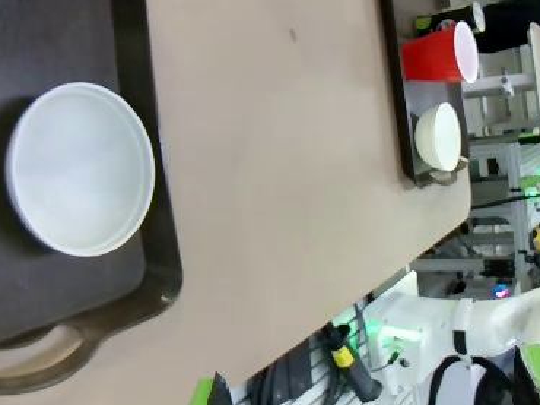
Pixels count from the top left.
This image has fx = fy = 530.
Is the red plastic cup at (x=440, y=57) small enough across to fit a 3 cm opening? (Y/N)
N.
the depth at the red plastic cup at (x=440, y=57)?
81 cm.
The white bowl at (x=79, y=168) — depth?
36 cm.
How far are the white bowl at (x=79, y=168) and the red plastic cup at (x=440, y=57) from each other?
60 cm.
